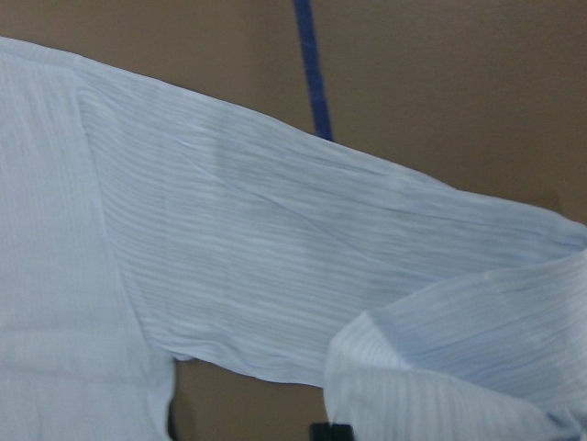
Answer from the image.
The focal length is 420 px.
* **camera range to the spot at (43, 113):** 31 cm
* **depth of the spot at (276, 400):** 28 cm
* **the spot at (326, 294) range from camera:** 26 cm
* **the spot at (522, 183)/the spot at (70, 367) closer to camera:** the spot at (522, 183)
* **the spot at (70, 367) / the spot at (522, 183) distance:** 34 cm
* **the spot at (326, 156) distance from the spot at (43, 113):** 22 cm
